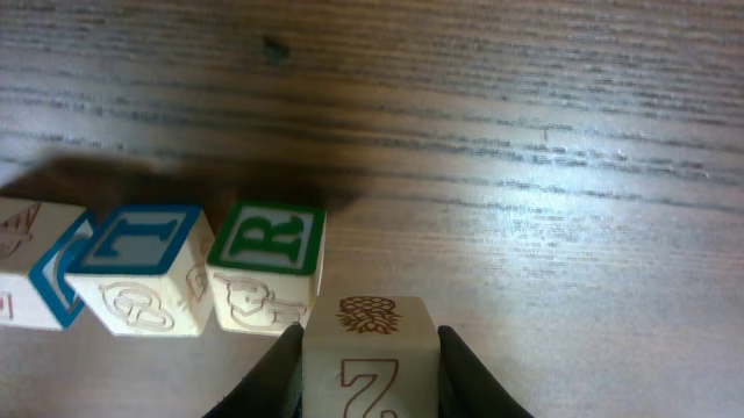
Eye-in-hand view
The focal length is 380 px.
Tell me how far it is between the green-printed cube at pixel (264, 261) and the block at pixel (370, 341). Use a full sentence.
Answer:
The vector from the green-printed cube at pixel (264, 261) to the block at pixel (370, 341) has a length of 0.040 metres.
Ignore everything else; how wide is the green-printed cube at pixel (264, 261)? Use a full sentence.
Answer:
The width across the green-printed cube at pixel (264, 261) works out to 0.030 metres.
